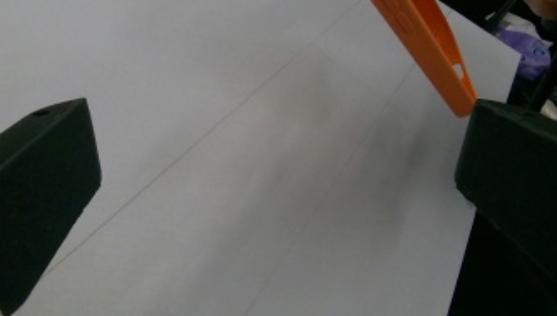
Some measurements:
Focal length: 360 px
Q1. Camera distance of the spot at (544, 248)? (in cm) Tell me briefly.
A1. From the lens, the spot at (544, 248) is about 7 cm away.

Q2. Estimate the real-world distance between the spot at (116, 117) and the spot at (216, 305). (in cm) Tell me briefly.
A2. The real-world distance between the spot at (116, 117) and the spot at (216, 305) is approximately 13 cm.

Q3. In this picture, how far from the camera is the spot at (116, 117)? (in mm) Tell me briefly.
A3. The spot at (116, 117) has a depth from the camera of 233 mm.

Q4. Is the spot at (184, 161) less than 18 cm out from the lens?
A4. no

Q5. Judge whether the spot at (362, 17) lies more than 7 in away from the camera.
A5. yes

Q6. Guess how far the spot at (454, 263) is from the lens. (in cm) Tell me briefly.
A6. The camera is separated from the spot at (454, 263) by 28 cm.

